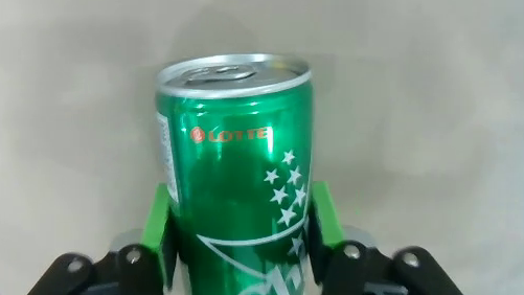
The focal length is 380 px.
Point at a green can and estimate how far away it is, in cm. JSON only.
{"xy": [234, 112], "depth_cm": 10.5}
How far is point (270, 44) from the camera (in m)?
0.141
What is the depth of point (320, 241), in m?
0.114
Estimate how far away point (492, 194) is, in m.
0.158
